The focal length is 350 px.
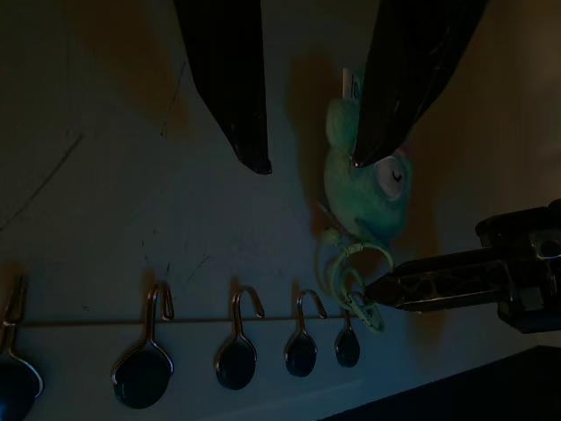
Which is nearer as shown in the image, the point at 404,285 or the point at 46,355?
the point at 46,355

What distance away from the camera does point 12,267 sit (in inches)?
4.00

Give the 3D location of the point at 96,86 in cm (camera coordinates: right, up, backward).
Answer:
(-6.4, 4.3, -12.3)

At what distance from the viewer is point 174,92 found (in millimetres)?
143

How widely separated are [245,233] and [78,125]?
7.9 centimetres

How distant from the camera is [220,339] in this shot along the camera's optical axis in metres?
0.147

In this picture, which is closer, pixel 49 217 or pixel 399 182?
pixel 49 217

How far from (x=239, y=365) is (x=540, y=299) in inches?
5.51

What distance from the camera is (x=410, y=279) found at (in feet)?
0.601

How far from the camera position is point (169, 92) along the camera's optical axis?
0.141m

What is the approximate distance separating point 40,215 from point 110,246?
0.023 m

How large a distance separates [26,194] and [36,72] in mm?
39

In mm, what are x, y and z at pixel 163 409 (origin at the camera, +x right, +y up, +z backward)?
(-43, -72, -125)

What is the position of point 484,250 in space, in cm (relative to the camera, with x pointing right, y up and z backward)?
(10.3, -2.0, -17.5)

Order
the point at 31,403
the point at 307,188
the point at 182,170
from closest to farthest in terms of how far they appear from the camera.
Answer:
the point at 31,403
the point at 182,170
the point at 307,188

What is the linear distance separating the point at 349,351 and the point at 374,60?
17.0 cm

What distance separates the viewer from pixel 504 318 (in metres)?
0.172

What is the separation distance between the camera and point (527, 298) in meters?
0.161

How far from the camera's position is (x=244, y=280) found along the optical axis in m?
0.160

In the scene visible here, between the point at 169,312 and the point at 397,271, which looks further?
the point at 397,271

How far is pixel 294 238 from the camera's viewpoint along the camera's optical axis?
0.609ft

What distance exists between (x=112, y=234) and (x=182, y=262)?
0.095 feet

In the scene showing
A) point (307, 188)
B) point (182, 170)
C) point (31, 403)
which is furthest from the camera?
point (307, 188)
